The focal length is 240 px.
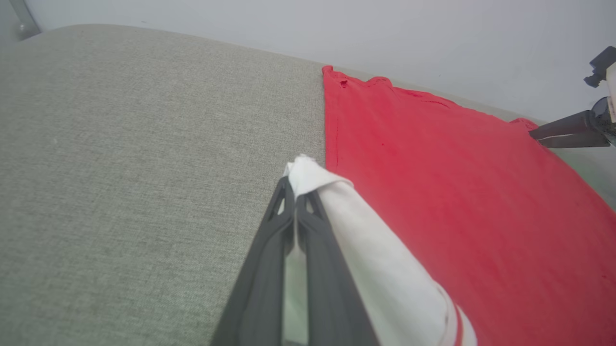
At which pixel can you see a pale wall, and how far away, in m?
(384,33), 0.493 m

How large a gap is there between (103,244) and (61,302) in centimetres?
3.3

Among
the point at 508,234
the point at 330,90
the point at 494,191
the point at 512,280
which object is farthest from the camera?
the point at 330,90

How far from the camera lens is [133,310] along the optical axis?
11.8 cm

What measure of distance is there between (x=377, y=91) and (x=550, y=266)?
0.843 ft

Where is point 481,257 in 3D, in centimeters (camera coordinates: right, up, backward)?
(13.5, -7.2, -17.8)

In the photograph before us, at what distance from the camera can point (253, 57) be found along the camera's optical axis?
33.1 cm

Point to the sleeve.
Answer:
(336, 226)

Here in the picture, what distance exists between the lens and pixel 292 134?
0.225 m

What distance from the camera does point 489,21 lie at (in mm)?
462

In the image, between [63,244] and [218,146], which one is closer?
[63,244]

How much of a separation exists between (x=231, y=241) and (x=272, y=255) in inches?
3.80

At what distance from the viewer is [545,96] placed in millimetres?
569

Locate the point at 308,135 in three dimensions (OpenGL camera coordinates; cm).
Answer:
(0.1, 2.8, -22.9)

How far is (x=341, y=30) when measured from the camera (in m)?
0.494

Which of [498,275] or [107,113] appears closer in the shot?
[498,275]

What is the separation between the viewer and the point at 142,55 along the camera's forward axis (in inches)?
10.97

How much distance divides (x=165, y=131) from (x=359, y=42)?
45.7 cm

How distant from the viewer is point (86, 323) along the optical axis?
0.364 feet
